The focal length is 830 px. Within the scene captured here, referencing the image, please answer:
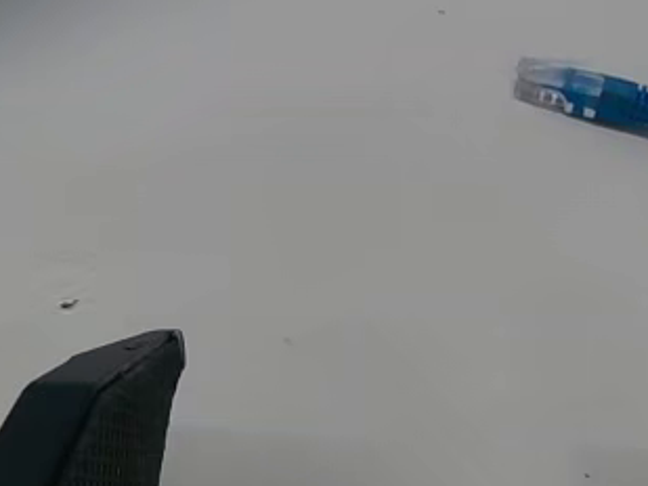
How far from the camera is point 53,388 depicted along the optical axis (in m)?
0.076

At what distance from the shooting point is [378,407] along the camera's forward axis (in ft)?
0.442

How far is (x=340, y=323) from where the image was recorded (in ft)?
0.484

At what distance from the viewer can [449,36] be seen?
9.00 inches

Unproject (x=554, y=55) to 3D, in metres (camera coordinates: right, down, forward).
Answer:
(0.063, -0.051, 0.227)

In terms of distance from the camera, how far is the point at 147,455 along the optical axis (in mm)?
87

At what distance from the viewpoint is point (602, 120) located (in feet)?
0.673

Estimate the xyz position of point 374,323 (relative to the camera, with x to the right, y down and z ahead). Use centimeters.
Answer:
(0.9, 1.5, 14.8)

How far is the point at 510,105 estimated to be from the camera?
0.208 metres

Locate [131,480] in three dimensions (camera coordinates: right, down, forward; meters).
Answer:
(-0.019, 0.024, 0.081)

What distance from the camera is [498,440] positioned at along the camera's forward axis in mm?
132

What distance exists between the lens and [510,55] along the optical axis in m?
0.225
